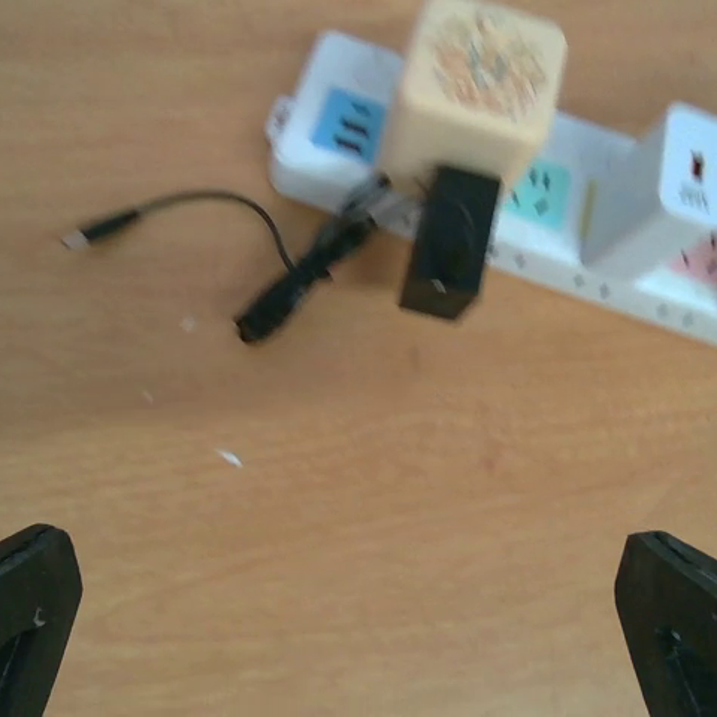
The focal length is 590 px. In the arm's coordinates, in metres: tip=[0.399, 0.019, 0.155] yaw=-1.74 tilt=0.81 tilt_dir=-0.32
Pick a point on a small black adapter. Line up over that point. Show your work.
Small black adapter: at (447, 260)
Where the gripper would land: (294, 562)
Offset right in the image ≈ 0.046 m
Offset up in the image ≈ 0.100 m
Image right, in the arm's axes = (cos(yaw), sin(yaw)) = (cos(-1.74), sin(-1.74)) = (-0.168, -0.986)
Image up, in the arm's axes = (-sin(yaw), cos(yaw)) = (0.986, -0.168)
Move = offset right * image right + offset up * image up = 0.046 * (-0.168, -0.986) + 0.100 * (0.986, -0.168) = (0.091, -0.062) m
Goal = tip + move = (0.399, 0.019) + (0.091, -0.062) = (0.490, -0.043) m
Length of the move = sqrt(0.091^2 + (-0.062)^2) = 0.110 m
Lined up before moving (within 0.02 m)? 0.110 >= 0.02, so no
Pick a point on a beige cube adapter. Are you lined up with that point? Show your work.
Beige cube adapter: at (480, 82)
Where the gripper would land: (294, 562)
Offset right in the image ≈ 0.051 m
Offset up in the image ≈ 0.156 m
Image right, in the arm's axes = (cos(yaw), sin(yaw)) = (cos(-1.74), sin(-1.74)) = (-0.168, -0.986)
Image up, in the arm's axes = (-sin(yaw), cos(yaw)) = (0.986, -0.168)
Move = offset right * image right + offset up * image up = 0.051 * (-0.168, -0.986) + 0.156 * (0.986, -0.168) = (0.145, -0.076) m
Goal = tip + move = (0.399, 0.019) + (0.145, -0.076) = (0.544, -0.057) m
Length of the move = sqrt(0.145^2 + (-0.076)^2) = 0.164 m
Lined up (within 0.02 m)? 0.164 >= 0.02, so no
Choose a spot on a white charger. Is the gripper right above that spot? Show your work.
White charger: at (663, 197)
Where the gripper would land: (294, 562)
Offset right in the image ≈ 0.123 m
Offset up in the image ≈ 0.124 m
Image right, in the arm's axes = (cos(yaw), sin(yaw)) = (cos(-1.74), sin(-1.74)) = (-0.168, -0.986)
Image up, in the arm's axes = (-sin(yaw), cos(yaw)) = (0.986, -0.168)
Move = offset right * image right + offset up * image up = 0.123 * (-0.168, -0.986) + 0.124 * (0.986, -0.168) = (0.102, -0.142) m
Goal = tip + move = (0.399, 0.019) + (0.102, -0.142) = (0.501, -0.123) m
Length of the move = sqrt(0.102^2 + (-0.142)^2) = 0.175 m
Lined up (within 0.02 m)? 0.175 >= 0.02, so no
